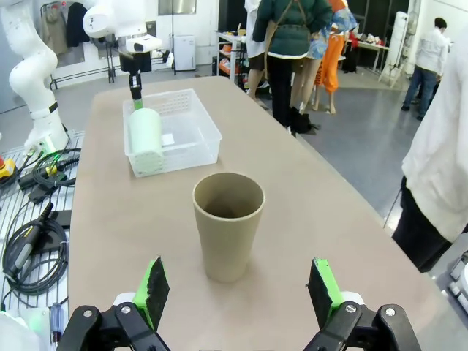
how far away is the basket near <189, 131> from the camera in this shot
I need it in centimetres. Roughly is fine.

That's 74cm.

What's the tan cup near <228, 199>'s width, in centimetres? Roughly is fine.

I'd estimate 7cm.

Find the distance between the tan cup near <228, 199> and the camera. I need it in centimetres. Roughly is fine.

I'd estimate 37cm.

